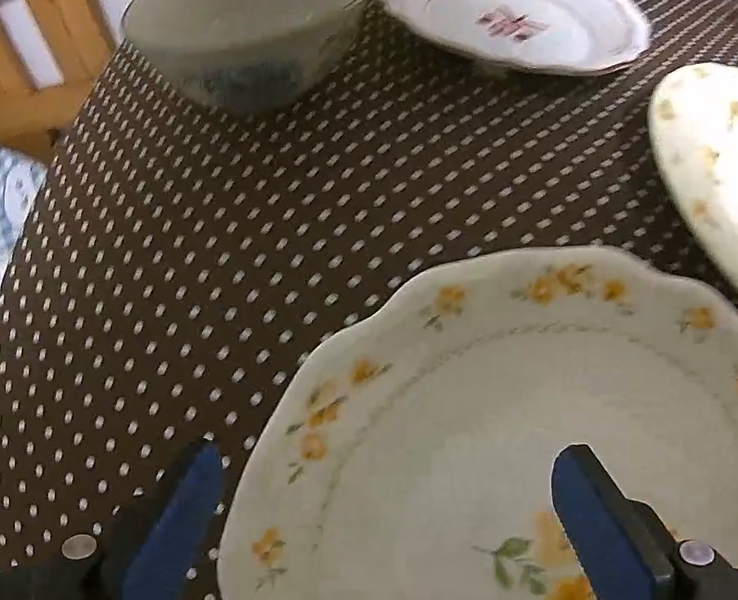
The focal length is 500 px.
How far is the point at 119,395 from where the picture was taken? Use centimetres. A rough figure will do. Roughly 18 cm from the viewpoint.
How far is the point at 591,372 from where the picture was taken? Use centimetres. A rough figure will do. Roughly 17 cm from the viewpoint.
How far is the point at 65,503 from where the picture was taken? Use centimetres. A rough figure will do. Roughly 16 cm from the viewpoint.
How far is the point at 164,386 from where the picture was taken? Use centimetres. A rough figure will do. Roughly 18 cm from the viewpoint.
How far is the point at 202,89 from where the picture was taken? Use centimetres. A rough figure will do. Roughly 20 cm from the viewpoint.
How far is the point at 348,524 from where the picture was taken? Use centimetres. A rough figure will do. Roughly 15 cm from the viewpoint.
